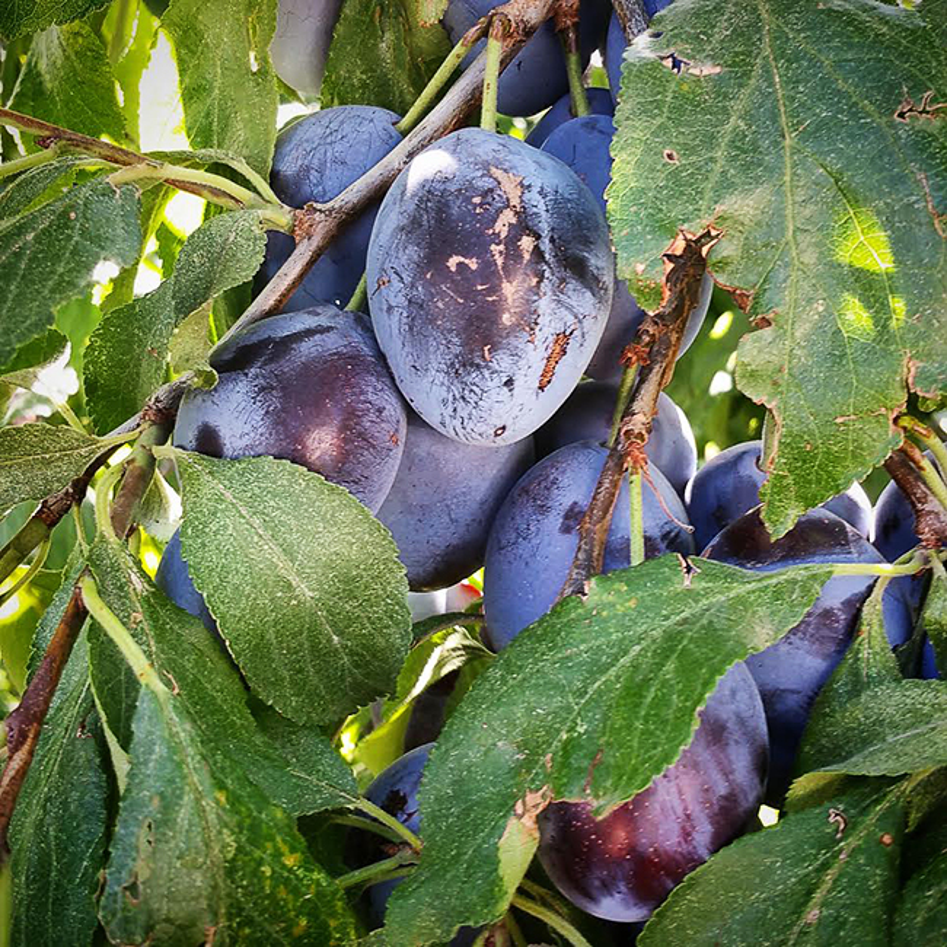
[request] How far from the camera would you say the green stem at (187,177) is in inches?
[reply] Approximately 11.2 in.
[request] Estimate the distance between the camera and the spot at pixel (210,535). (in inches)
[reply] I'd say 10.1 in.
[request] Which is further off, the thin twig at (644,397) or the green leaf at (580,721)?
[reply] The thin twig is the more distant one.
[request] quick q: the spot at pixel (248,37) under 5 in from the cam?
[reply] no
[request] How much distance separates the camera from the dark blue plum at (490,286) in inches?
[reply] I'd estimate 10.0 in.
